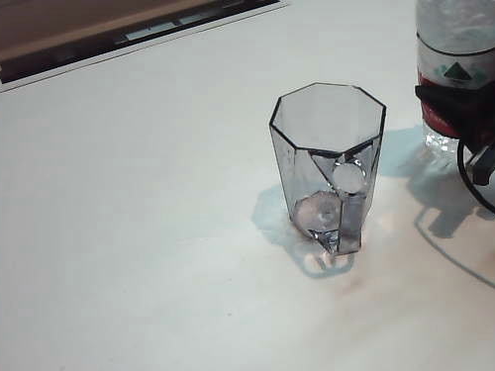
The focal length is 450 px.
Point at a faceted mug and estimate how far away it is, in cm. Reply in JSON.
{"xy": [327, 168], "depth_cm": 28.3}
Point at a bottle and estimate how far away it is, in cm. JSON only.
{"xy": [460, 59], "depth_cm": 31.9}
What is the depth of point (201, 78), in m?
0.533
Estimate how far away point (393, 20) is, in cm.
62.0
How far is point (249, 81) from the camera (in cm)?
52.7
